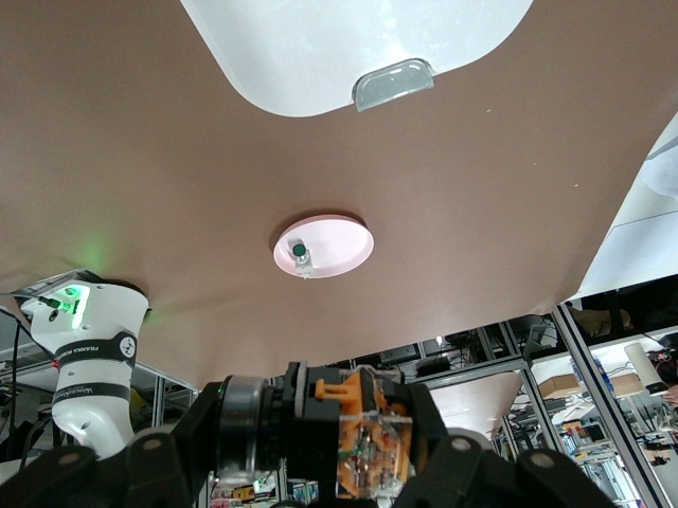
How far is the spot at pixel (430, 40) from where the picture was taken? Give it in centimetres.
29.9 cm
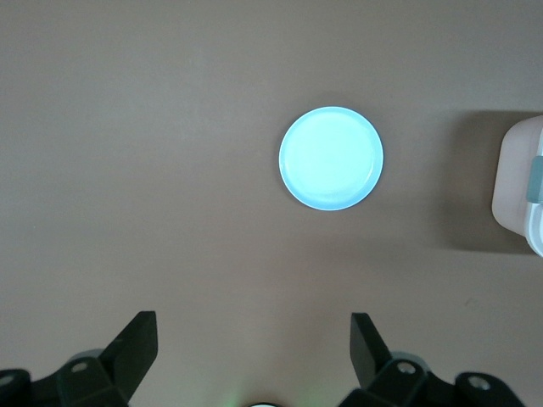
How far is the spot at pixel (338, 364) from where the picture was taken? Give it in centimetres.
67.7 cm
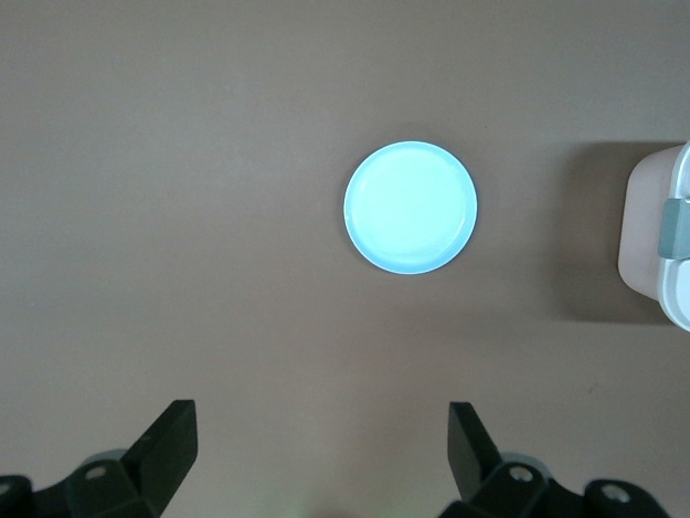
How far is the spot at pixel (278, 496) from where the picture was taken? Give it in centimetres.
69.8 cm
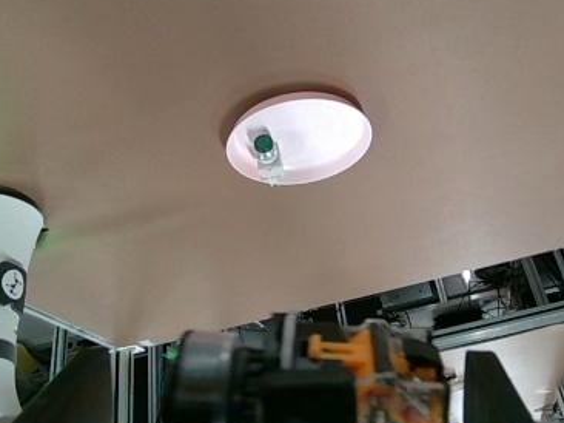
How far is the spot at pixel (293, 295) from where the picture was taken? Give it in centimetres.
125.6 cm
